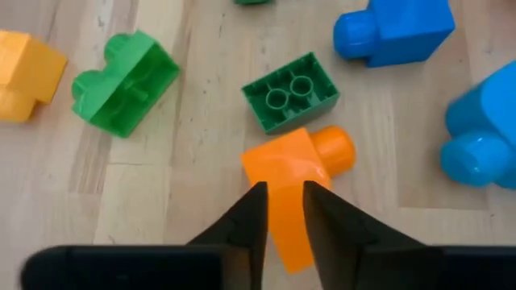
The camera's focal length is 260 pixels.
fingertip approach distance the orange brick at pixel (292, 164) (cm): 2.4
